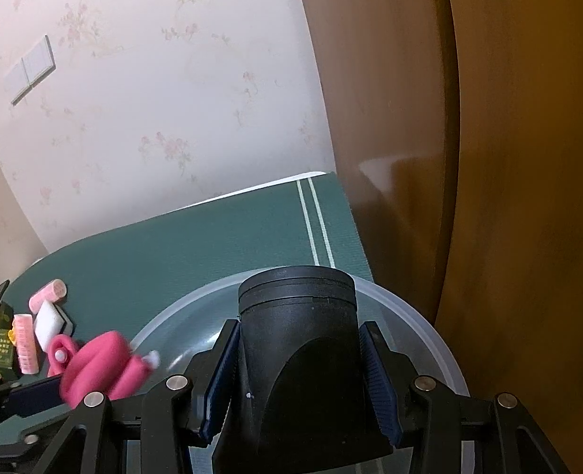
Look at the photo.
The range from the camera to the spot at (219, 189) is 56.9 centimetres.
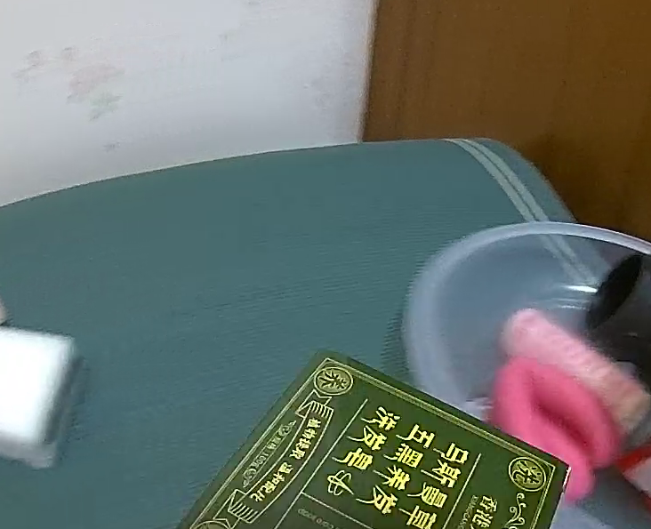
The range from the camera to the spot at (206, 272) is 26.3 centimetres.
